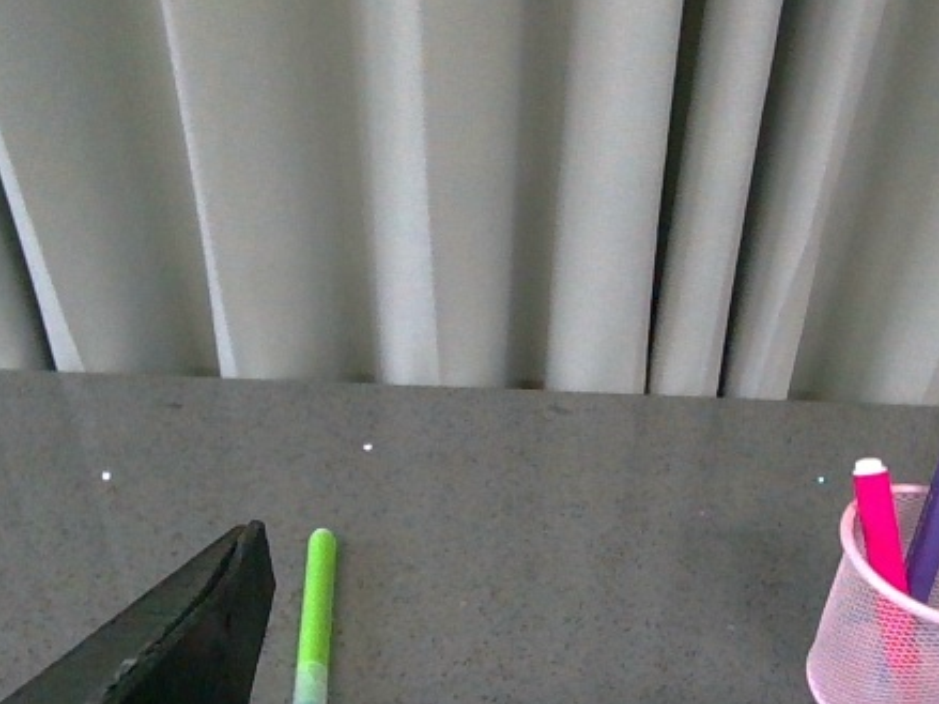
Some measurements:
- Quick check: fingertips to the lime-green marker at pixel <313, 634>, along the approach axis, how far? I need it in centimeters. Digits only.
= 22.8
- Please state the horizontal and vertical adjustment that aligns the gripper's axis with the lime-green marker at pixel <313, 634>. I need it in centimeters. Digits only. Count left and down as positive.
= [+11.7, +25.3]
